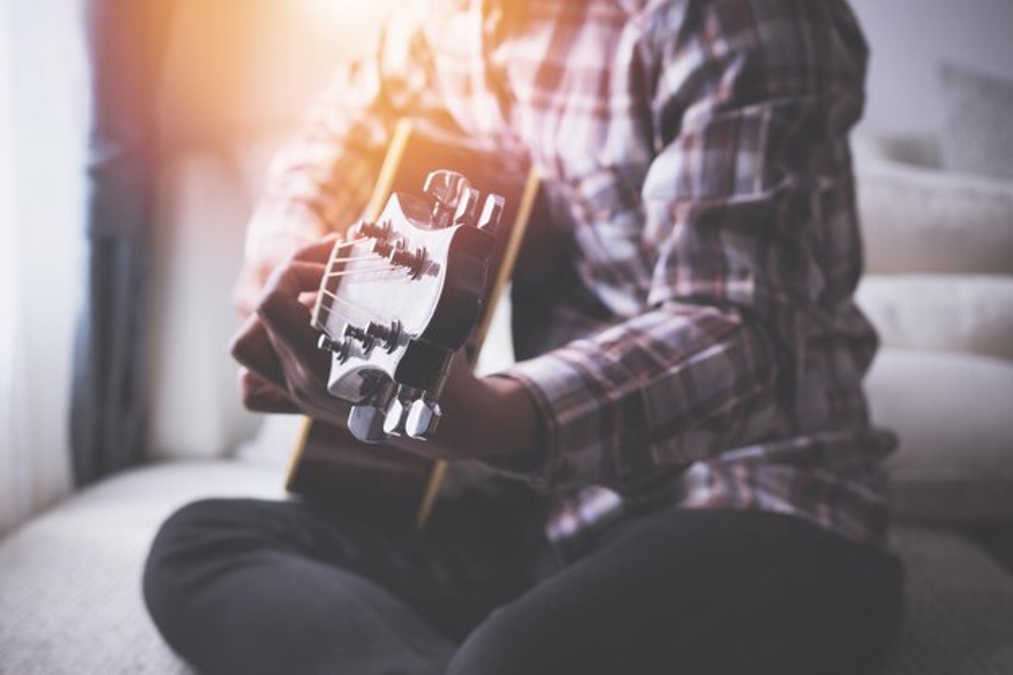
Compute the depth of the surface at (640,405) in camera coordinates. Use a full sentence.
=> The image puts the surface at (640,405) at a depth of 88.4 cm.
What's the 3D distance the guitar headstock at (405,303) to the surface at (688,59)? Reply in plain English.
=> Straight-line distance, the guitar headstock at (405,303) to the surface at (688,59): 35.5 cm.
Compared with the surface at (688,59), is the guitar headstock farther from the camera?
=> no
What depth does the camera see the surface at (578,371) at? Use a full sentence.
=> From where the picture was taken, the surface at (578,371) is about 87.2 cm away.
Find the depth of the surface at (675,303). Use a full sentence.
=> The scene depth at the surface at (675,303) is 92.8 cm.
